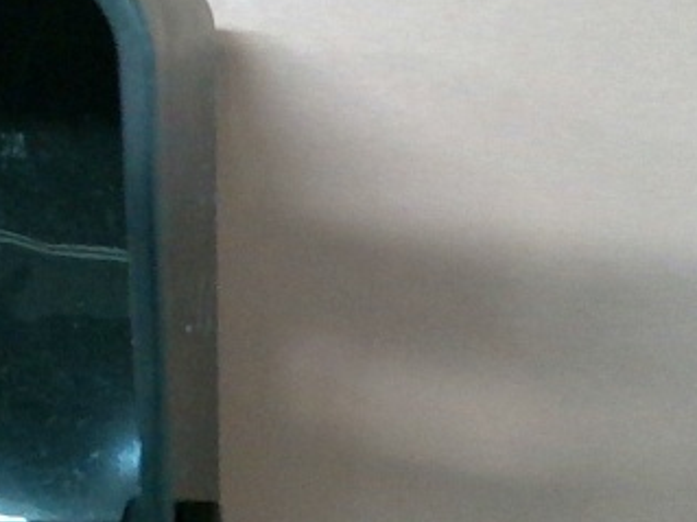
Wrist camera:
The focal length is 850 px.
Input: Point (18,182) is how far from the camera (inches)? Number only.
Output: 8.3
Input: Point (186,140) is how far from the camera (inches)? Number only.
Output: 5.5
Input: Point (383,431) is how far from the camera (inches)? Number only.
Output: 9.6
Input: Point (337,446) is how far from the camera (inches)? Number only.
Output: 9.7
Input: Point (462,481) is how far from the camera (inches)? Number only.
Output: 9.8
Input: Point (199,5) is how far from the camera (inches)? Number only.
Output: 7.5
